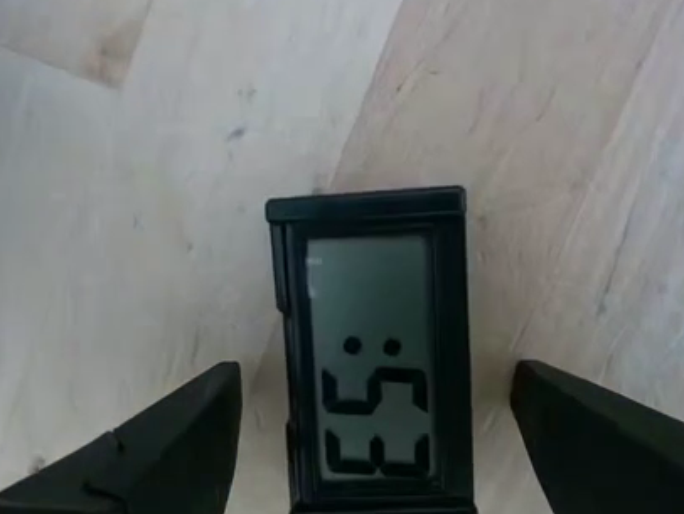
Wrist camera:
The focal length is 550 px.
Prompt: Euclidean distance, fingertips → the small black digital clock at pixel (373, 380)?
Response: 0.4 centimetres away.

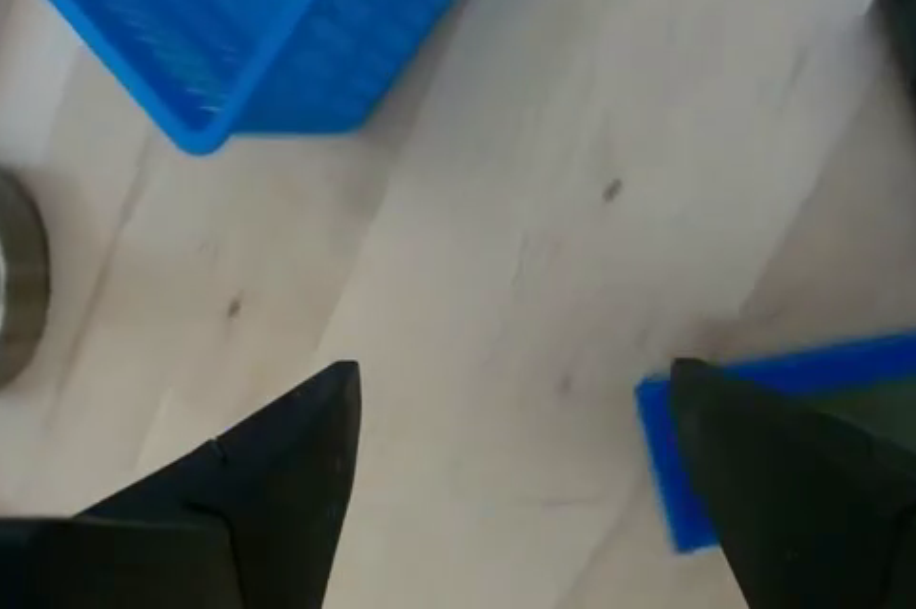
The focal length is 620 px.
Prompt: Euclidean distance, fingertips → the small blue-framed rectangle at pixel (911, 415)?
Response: 8.4 centimetres away.

